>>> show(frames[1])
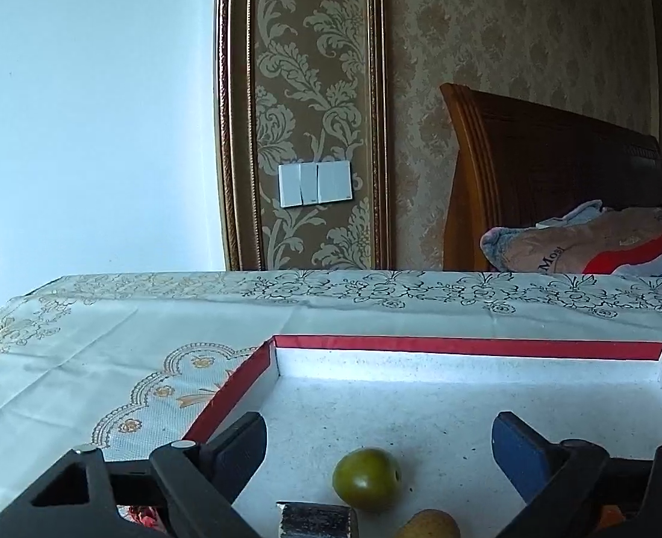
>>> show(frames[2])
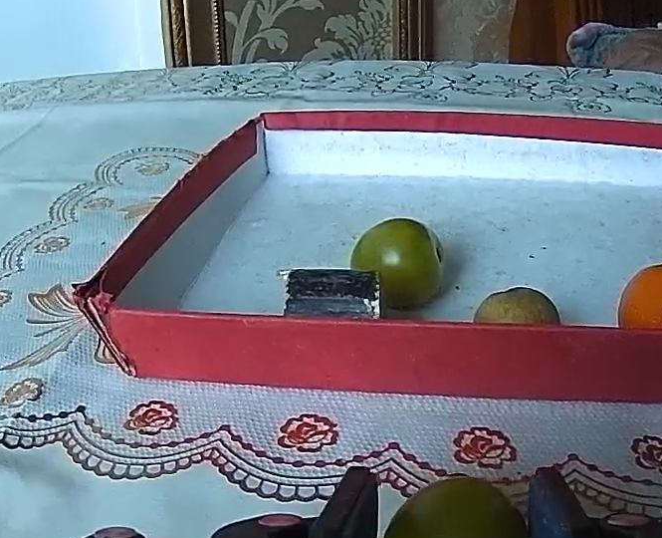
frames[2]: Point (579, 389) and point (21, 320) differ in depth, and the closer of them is point (579, 389).
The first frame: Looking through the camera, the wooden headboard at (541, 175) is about 129.9 centimetres away.
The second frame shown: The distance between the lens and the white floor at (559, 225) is 33.0 centimetres.
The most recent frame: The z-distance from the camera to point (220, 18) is 93.5 centimetres.
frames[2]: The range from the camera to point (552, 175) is 37.4 centimetres.
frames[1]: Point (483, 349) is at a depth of 31.0 centimetres.
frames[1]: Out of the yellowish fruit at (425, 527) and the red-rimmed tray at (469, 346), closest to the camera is the yellowish fruit.
